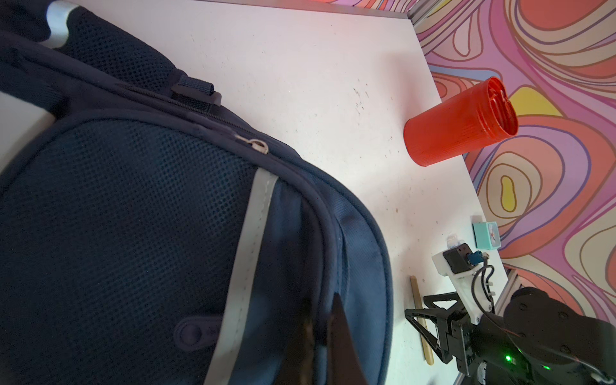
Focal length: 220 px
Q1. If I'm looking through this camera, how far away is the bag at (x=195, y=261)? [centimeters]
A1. 9.6

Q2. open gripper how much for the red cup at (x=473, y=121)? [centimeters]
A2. 9.6

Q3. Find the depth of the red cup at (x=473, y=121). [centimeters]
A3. 35.2

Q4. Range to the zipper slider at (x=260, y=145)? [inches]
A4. 4.3

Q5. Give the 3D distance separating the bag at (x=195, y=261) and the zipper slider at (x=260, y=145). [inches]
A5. 2.3

